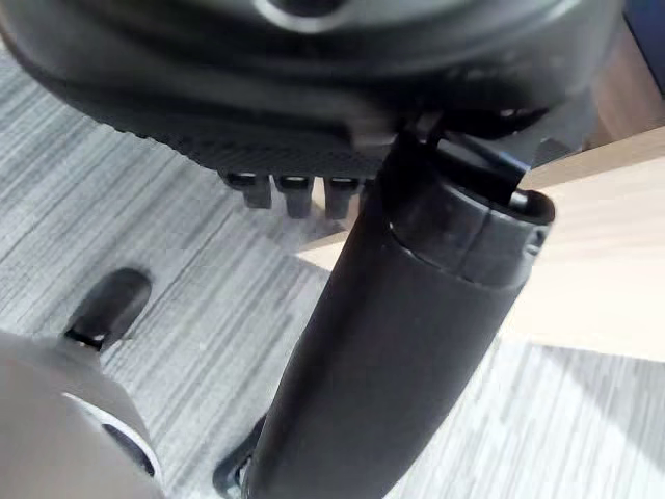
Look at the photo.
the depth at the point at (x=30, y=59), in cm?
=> 4.2 cm
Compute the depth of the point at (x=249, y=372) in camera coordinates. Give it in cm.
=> 56.7 cm
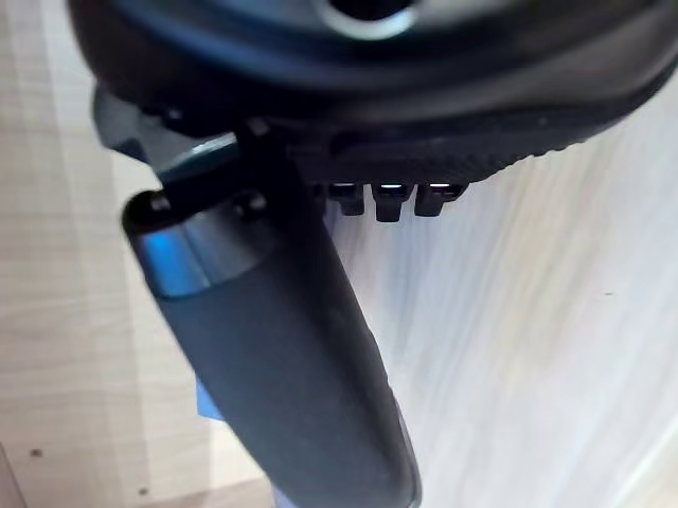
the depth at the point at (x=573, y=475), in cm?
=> 15.2 cm
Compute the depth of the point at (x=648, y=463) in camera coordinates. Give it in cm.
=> 12.8 cm
